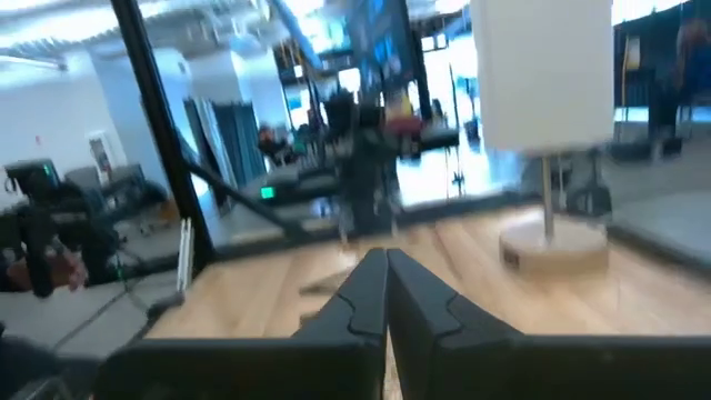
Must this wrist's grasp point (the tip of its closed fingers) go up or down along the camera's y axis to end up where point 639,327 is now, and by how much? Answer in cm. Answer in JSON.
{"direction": "down", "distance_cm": 10.8}

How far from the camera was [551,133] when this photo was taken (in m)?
0.433

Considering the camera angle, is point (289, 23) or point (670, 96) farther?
point (289, 23)

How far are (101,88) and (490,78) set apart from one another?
4.612 m

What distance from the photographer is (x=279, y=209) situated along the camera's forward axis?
108.1 cm

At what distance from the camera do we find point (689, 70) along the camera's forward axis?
350.4 cm

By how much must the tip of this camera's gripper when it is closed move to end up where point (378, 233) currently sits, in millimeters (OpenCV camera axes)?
(44, 47, 647)

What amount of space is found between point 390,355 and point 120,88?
15.209 feet

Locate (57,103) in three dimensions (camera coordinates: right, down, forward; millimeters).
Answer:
(-3085, -1034, 3726)

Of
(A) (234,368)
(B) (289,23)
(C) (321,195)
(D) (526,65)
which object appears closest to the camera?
(A) (234,368)

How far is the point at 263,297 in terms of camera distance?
58.7cm

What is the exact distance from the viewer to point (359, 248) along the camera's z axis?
0.707 meters

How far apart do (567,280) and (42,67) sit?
4911mm

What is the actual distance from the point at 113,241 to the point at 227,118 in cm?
383.3

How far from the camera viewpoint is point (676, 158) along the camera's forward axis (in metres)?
3.431

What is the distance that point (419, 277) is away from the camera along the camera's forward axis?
3.27 inches

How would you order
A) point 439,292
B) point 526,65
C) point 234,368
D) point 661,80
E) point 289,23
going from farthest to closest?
point 289,23, point 661,80, point 526,65, point 439,292, point 234,368

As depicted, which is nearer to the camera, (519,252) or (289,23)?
(519,252)

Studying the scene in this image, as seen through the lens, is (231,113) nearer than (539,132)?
No

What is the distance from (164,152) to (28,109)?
166.15 inches

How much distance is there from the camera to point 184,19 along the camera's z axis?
167.89 inches

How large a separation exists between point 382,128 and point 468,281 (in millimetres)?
283

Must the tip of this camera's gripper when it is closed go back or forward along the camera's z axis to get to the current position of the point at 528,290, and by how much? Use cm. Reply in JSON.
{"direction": "forward", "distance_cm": 35.1}

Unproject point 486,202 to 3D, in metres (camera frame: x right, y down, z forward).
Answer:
(0.290, 0.000, 0.777)

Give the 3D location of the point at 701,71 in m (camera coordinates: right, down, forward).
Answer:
(3.402, -1.276, 3.480)

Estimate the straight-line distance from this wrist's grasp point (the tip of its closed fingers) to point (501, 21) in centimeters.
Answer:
42.5

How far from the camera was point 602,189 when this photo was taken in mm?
660
